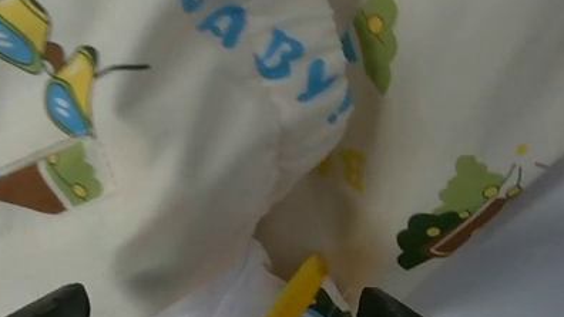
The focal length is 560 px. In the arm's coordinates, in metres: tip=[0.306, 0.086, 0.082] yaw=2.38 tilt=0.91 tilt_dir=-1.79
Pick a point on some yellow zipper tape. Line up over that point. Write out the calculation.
Yellow zipper tape: at (296, 297)
Going straight down, the gripper lands at: (266, 285)
Error right in the picture ≈ 0.014 m
Error up in the picture ≈ 0.000 m
Picture right, in the arm's axes = (cos(yaw), sin(yaw)) = (cos(2.38), sin(2.38)) = (-0.724, 0.690)
Picture up, in the arm's axes = (-sin(yaw), cos(yaw)) = (-0.690, -0.724)
Move = error right × picture right + error up × picture up = 0.014 × (-0.724, 0.690) + 0.000 × (-0.690, -0.724) = (-0.010, 0.010) m
New position = tip + move = (0.306, 0.086) + (-0.010, 0.010) = (0.296, 0.096) m
Length of the move = √((-0.010)² + 0.010²) = 0.014 m
Lined up already (within 0.02 m)? 0.014 < 0.02, so yes
